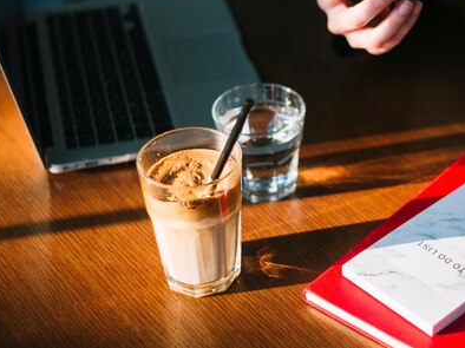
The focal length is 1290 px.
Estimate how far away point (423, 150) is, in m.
1.141
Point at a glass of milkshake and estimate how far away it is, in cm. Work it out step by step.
Pixel: (194, 208)
Endpoints: (181, 129), (208, 294)
Apparent size = √((208 - 181)² + (294 - 129)²) = 167 px
Physical size ≈ 12.5 cm
Distance = focal length · physical size / apparent size = 1290 · 12.5 / 167 = 96.6 cm
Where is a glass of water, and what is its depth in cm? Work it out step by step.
Pixel: (264, 137)
Endpoints: (256, 84), (275, 199)
Apparent size = √((275 - 256)² + (199 - 84)²) = 117 px
Physical size ≈ 9.9 cm
Distance = focal length · physical size / apparent size = 1290 · 9.9 / 117 = 109.2 cm
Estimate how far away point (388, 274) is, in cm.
96.4
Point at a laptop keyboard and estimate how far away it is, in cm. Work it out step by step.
Pixel: (106, 77)
Endpoints: (85, 11), (126, 139)
Apparent size = √((126 - 85)² + (139 - 11)²) = 134 px
Physical size ≈ 12.7 cm
Distance = focal length · physical size / apparent size = 1290 · 12.7 / 134 = 122.3 cm
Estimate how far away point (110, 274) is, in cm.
100.8
